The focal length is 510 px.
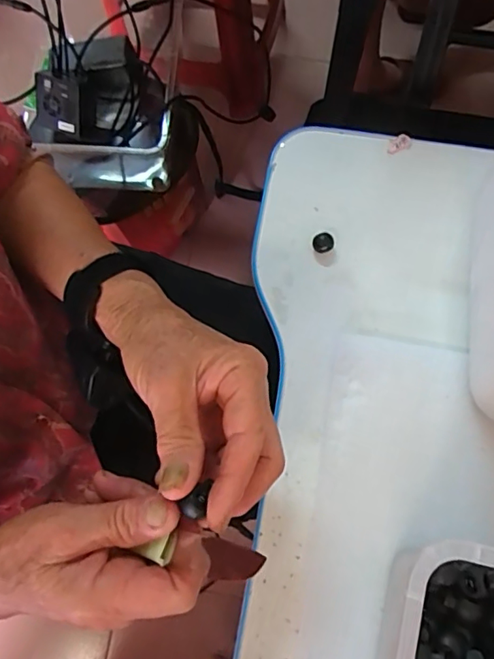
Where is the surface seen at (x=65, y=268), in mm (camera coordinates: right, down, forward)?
(-126, -43, 353)

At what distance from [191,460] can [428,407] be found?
0.22 metres

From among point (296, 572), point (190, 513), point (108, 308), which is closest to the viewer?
point (190, 513)

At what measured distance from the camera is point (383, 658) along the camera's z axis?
0.35m

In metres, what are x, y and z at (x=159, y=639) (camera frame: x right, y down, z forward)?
(-0.170, 0.600, 0.978)

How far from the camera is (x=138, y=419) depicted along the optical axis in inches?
18.51

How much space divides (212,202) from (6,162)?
826 millimetres

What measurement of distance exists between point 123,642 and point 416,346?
922 mm

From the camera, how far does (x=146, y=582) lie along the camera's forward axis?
9.63 inches

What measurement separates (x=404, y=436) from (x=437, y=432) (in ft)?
0.08

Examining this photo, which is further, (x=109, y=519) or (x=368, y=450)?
(x=368, y=450)

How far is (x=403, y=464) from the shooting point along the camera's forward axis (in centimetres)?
38.6

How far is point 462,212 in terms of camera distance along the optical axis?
0.43 m

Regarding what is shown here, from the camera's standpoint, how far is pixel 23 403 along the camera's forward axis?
15.09 inches

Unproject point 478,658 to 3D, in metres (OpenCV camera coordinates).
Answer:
(0.125, 0.178, 0.271)

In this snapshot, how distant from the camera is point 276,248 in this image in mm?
439

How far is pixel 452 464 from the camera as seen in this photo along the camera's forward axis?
1.251 feet

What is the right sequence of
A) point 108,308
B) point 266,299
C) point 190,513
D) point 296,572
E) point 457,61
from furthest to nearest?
point 457,61 → point 266,299 → point 296,572 → point 108,308 → point 190,513

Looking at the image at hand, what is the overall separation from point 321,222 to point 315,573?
0.28 m

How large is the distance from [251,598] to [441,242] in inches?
12.74

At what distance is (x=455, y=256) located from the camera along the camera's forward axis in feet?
1.39

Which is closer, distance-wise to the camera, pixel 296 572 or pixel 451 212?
pixel 296 572
